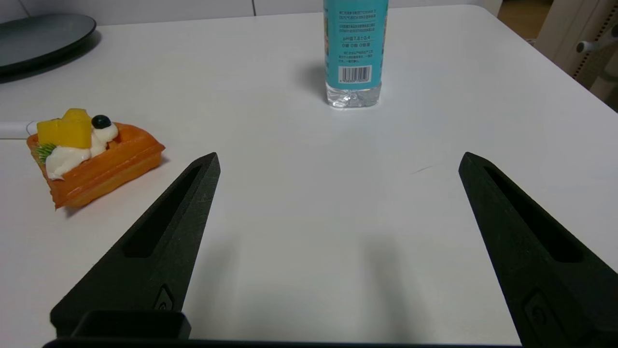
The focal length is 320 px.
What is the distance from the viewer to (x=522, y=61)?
416mm

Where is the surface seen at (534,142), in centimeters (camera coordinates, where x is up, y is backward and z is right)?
(3.4, -29.7, 21.2)

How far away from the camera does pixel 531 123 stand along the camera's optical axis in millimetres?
320

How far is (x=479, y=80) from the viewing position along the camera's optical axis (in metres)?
0.386

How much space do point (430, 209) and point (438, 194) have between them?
0.059 ft

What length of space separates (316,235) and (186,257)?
140 millimetres

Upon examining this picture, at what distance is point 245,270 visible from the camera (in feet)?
0.714

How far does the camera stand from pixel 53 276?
8.65 inches

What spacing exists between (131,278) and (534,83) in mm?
454

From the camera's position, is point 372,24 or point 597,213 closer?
point 597,213

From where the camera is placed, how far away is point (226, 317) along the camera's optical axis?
0.196m

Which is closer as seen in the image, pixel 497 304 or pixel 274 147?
pixel 497 304

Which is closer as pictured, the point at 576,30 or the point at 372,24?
the point at 372,24

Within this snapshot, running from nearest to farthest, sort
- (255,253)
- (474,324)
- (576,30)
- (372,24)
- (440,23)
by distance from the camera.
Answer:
(474,324), (255,253), (372,24), (440,23), (576,30)

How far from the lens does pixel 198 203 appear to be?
0.115 meters

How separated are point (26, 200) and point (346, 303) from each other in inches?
11.36

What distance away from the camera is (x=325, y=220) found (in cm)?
24.5

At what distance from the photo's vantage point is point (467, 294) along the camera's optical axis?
199 mm

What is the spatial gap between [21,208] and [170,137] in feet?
0.448

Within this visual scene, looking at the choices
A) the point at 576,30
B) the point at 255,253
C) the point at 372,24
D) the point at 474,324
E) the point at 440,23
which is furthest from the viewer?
the point at 576,30

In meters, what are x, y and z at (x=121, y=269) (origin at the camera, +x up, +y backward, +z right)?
(-0.023, -0.080, -0.048)

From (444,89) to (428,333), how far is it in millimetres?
289

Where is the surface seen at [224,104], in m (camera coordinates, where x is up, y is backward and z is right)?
(0.087, -0.374, -0.103)
